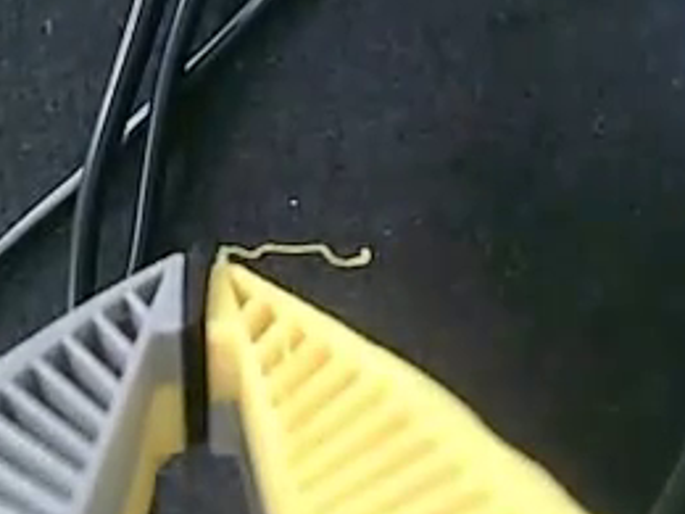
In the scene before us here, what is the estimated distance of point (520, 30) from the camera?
0.163 meters

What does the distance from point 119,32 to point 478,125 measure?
2.35 inches

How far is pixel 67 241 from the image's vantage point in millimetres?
182

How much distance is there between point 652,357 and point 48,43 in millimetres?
103

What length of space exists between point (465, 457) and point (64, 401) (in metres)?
0.035

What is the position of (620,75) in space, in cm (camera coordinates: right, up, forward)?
(3.6, 2.4, 15.7)

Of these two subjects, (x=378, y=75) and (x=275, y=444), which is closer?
(x=275, y=444)

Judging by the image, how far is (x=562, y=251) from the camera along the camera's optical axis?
157 mm

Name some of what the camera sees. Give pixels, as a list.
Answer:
- socket cables (146, 11)

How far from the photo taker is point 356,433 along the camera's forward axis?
0.106 m

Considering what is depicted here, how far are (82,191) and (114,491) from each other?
0.257ft

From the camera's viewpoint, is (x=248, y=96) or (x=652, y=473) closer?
(x=652, y=473)

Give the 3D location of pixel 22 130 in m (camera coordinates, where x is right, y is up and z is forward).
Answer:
(-0.051, 0.020, 0.188)

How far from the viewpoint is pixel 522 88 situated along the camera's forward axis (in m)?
0.161

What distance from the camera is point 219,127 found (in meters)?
0.176

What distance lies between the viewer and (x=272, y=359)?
0.117 m

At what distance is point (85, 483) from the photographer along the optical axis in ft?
0.316

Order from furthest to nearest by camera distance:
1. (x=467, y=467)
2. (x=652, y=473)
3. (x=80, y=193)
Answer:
(x=80, y=193), (x=652, y=473), (x=467, y=467)
